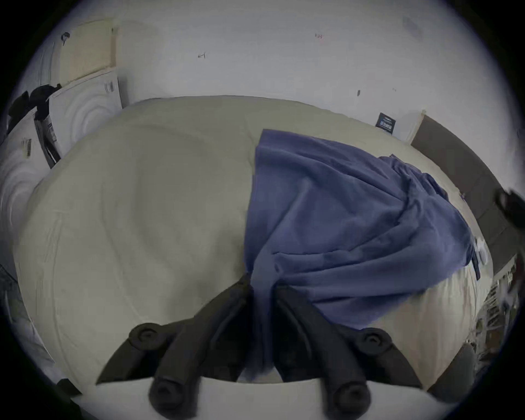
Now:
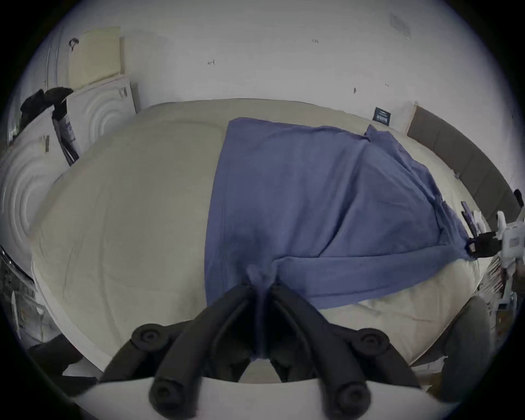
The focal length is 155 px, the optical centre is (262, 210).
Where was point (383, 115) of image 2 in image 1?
[387, 122]
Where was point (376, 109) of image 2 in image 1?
[381, 115]
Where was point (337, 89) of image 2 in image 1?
[339, 90]
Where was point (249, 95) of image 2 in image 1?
[241, 92]
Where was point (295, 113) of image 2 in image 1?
[285, 115]
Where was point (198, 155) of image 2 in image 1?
[138, 182]
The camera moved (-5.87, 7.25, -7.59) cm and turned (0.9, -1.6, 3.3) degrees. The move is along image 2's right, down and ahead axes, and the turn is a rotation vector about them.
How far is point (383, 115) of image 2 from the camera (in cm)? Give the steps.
In image 1: (387, 122)
Lens distortion: too large to triangulate
Depth by eye ≈ 83.1 cm
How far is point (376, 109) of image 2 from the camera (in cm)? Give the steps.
In image 1: (381, 115)
Lens distortion: too large to triangulate
Depth by eye ≈ 81.1 cm
